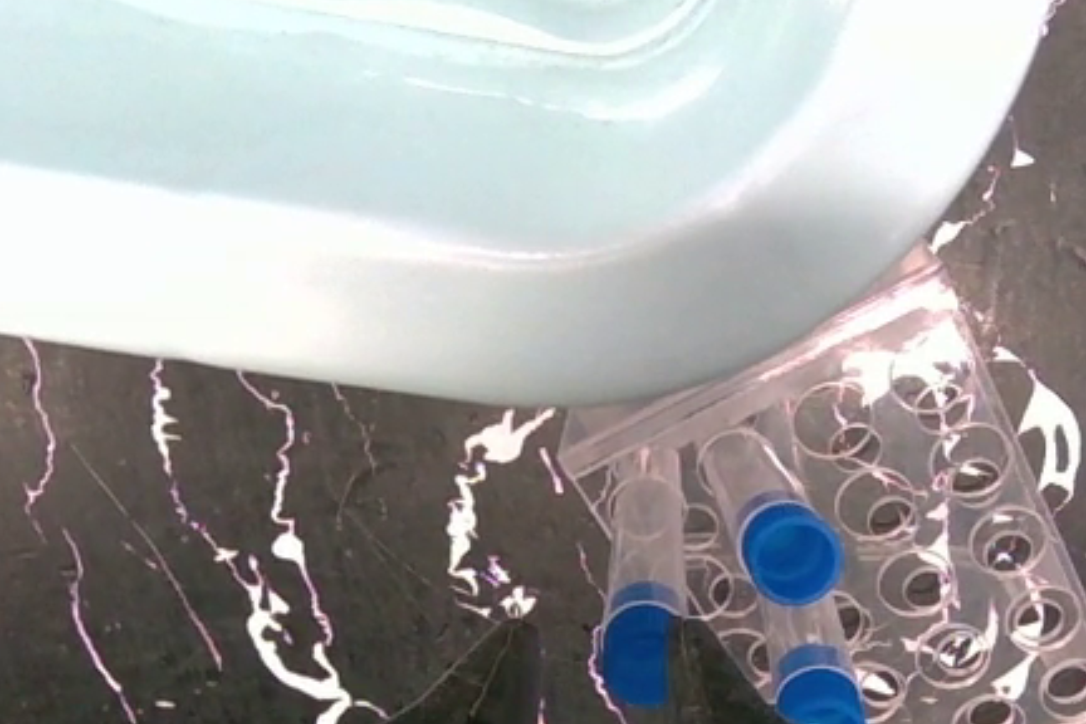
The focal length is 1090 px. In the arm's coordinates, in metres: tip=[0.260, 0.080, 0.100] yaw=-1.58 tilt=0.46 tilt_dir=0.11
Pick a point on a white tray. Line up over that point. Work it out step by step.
White tray: pixel (504, 149)
Spot straight below the gripper: (632, 434)
Error right in the picture ≈ 0.001 m
Error up in the picture ≈ 0.069 m
Picture right, in the arm's axes = (cos(yaw), sin(yaw)) = (cos(-1.58), sin(-1.58)) = (-0.009, -1.000)
Picture up, in the arm's axes = (-sin(yaw), cos(yaw)) = (1.000, -0.009)
Move = error right × picture right + error up × picture up = 0.001 × (-0.009, -1.000) + 0.069 × (1.000, -0.009) = (0.069, -0.002) m
Goal = tip + move = (0.260, 0.080) + (0.069, -0.002) = (0.329, 0.078) m
Distance to move = √(0.069² + (-0.002)²) = 0.069 m
Already lined up (within 0.02 m)? 0.069 ≥ 0.02, so no
